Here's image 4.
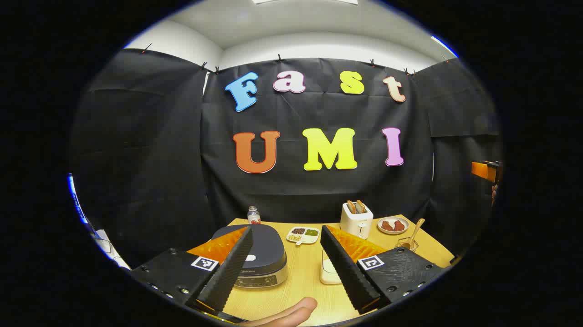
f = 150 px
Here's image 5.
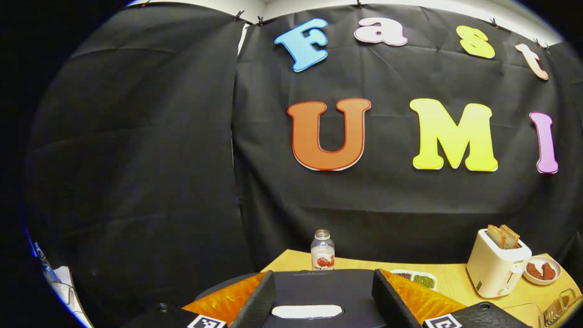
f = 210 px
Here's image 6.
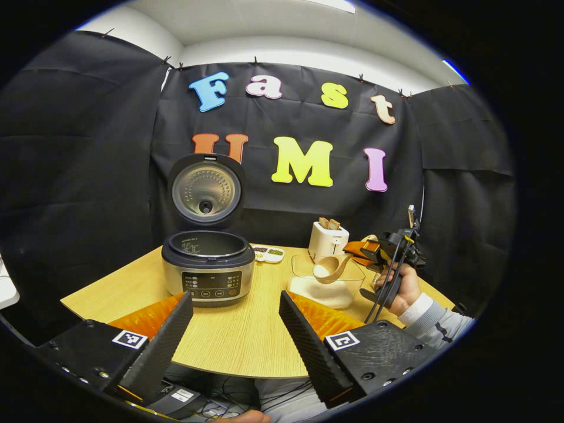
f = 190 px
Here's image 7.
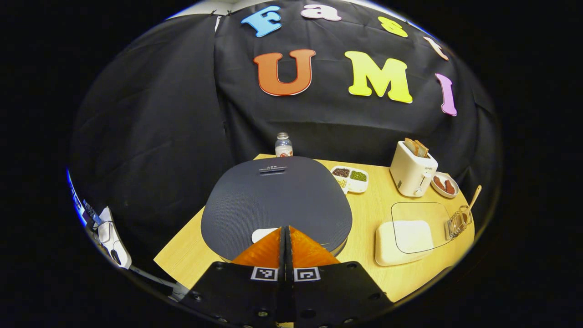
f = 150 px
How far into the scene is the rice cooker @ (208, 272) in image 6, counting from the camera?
32.4 cm
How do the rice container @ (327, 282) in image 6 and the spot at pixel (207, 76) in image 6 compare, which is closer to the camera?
the rice container @ (327, 282) in image 6
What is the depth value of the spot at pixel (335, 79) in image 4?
87.6 cm
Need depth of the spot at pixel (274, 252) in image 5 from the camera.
82.4 cm
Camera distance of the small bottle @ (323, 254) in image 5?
45.3 cm
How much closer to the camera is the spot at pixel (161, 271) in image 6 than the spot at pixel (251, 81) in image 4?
45.9 cm
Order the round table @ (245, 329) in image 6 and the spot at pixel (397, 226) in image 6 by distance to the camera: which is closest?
the round table @ (245, 329) in image 6
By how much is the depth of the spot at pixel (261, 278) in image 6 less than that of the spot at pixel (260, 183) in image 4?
34.6 cm
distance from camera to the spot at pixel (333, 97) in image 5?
74.3 cm
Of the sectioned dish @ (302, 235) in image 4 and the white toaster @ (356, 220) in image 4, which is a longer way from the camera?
the sectioned dish
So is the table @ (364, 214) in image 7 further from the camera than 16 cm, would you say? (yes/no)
yes
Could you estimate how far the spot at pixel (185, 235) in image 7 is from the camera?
28.9 cm
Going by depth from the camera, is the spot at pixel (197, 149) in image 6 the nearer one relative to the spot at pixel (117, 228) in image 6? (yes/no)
no
